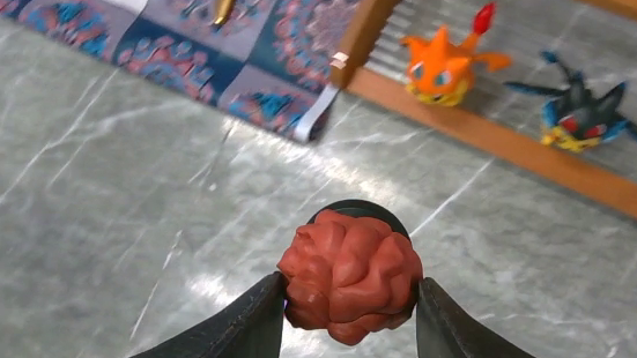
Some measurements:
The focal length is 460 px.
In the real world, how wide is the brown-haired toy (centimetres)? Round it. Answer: approx. 4 cm
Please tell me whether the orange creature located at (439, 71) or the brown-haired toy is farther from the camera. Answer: the orange creature
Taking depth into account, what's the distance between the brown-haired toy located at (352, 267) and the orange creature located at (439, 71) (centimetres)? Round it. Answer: approx. 18 cm
